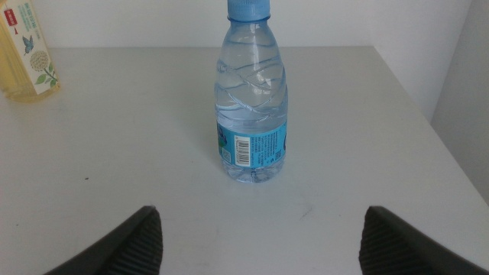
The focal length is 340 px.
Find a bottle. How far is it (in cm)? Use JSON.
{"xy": [250, 87], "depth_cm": 26.9}
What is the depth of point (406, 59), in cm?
63.0
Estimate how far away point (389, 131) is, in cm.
40.1
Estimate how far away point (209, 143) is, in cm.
38.5
